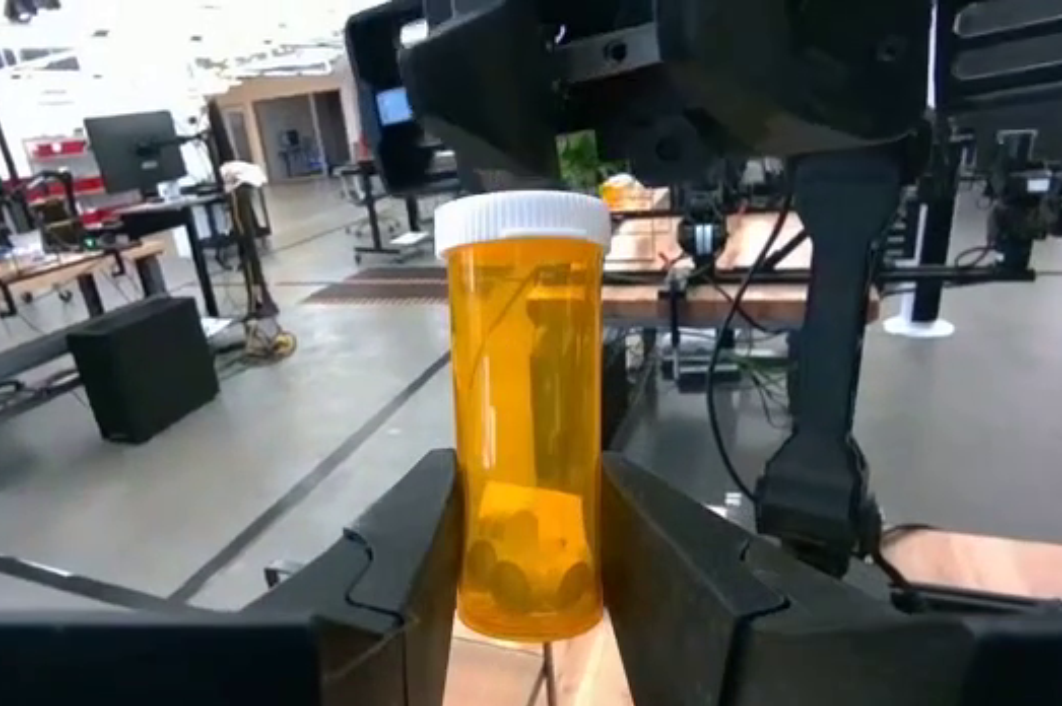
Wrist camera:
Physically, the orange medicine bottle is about 6.3 centimetres in length.
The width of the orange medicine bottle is 2.1 centimetres.
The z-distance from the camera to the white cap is 9.2 centimetres.
